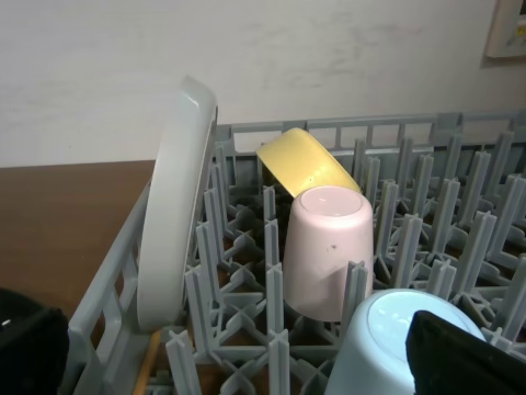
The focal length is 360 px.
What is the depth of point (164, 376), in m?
0.25
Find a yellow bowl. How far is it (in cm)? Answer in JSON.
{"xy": [302, 166], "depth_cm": 30.7}
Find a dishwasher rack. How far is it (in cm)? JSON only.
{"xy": [478, 202], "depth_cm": 40.7}
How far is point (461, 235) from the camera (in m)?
0.36
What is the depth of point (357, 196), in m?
0.27
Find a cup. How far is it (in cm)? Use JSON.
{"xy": [330, 225], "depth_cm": 24.6}
